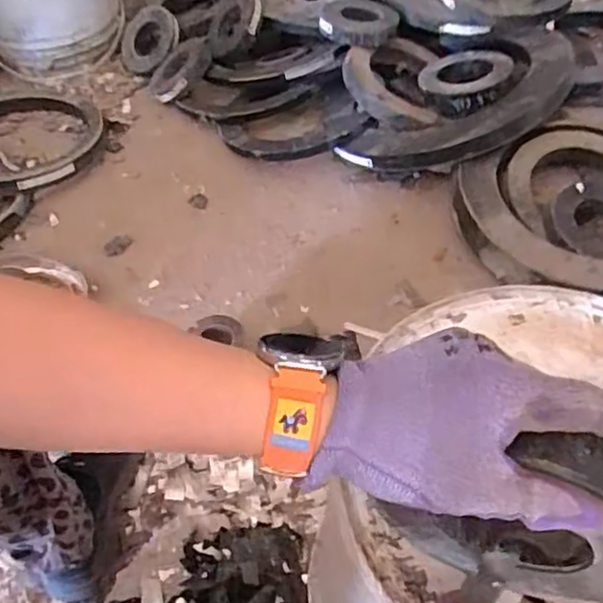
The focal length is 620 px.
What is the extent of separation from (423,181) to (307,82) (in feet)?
1.02

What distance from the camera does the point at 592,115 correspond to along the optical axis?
1.10 meters

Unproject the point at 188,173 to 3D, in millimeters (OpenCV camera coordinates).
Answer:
(-213, -241, 1169)

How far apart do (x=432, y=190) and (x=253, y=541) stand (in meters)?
0.67

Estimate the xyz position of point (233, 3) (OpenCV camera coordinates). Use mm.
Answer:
(-139, -602, 1267)

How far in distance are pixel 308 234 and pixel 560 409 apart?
2.743ft

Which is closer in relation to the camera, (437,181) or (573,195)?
(573,195)

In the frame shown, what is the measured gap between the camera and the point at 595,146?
1.07m

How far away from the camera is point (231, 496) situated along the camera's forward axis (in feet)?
2.60

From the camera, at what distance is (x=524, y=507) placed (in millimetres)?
258

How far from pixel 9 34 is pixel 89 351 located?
127.0cm

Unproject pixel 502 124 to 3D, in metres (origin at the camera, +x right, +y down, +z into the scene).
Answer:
(0.324, -0.286, 1.032)

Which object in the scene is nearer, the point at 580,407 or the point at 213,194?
the point at 580,407

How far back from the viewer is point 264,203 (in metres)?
1.14

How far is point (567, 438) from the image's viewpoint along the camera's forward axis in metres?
0.27

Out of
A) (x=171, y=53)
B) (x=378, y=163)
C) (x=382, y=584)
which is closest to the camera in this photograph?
(x=382, y=584)

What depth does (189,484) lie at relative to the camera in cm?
80.8

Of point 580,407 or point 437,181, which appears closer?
point 580,407

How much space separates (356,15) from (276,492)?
0.89m

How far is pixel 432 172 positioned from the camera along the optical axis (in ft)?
3.71

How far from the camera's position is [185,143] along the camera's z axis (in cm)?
120.1

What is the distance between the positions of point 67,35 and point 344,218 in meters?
0.71

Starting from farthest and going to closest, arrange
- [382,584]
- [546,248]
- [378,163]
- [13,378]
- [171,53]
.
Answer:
1. [171,53]
2. [378,163]
3. [546,248]
4. [382,584]
5. [13,378]
